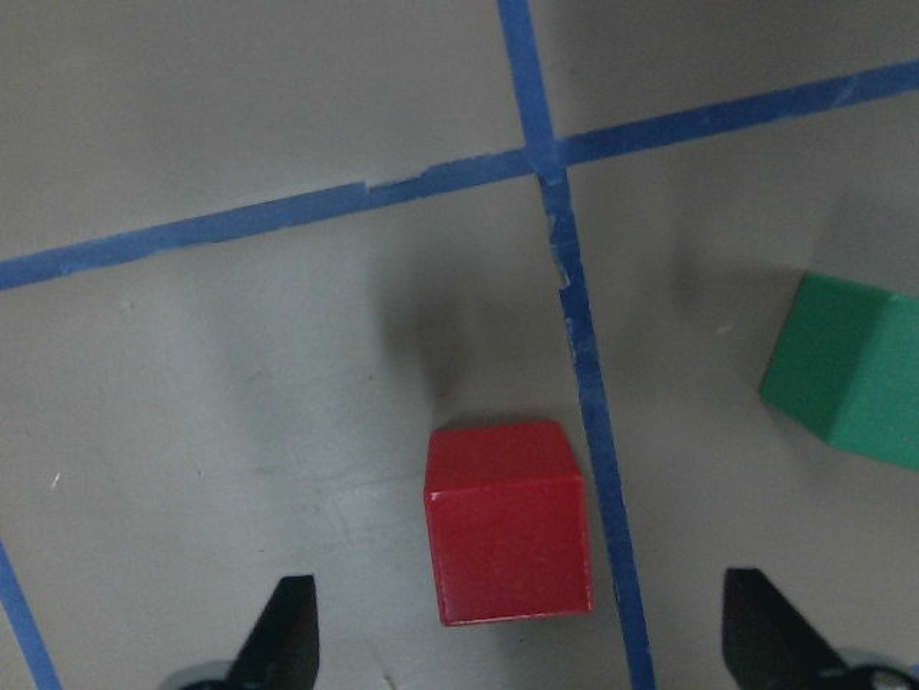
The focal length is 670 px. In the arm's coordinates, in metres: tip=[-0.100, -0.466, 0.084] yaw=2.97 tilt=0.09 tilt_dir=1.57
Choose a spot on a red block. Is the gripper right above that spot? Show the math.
Red block: pixel (506, 509)
Spot straight below the gripper: (503, 509)
Offset right in the image ~ 0.001 m
Offset up in the image ~ 0.000 m
Image right, in the arm's axes = (cos(yaw), sin(yaw)) = (cos(2.97), sin(2.97)) = (-0.985, 0.171)
Image up, in the arm's axes = (-sin(yaw), cos(yaw)) = (-0.171, -0.985)
Move = offset right * image right + offset up * image up = 0.001 * (-0.985, 0.171) + 0.000 * (-0.171, -0.985) = (-0.001, 0.000) m
Target = tip + move = (-0.100, -0.466) + (-0.001, 0.000) = (-0.101, -0.466) m
Distance to move = sqrt((-0.001)**2 + 0.000**2) = 0.001 m
Lined up (within 0.02 m)? 0.001 < 0.02, so yes
